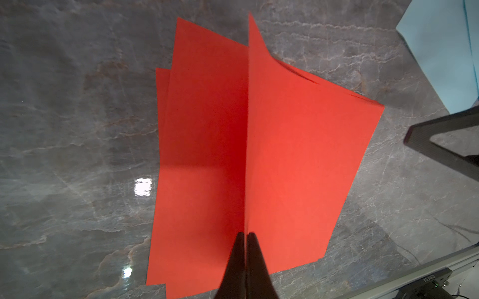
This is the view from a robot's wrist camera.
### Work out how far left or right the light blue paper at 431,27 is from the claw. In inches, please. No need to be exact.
7 inches right

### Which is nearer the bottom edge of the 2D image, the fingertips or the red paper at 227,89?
the fingertips

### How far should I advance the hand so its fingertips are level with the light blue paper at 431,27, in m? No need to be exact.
0.12 metres

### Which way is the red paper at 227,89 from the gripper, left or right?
left

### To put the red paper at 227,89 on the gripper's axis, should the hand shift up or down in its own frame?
up

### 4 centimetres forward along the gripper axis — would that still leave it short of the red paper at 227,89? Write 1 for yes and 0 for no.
1

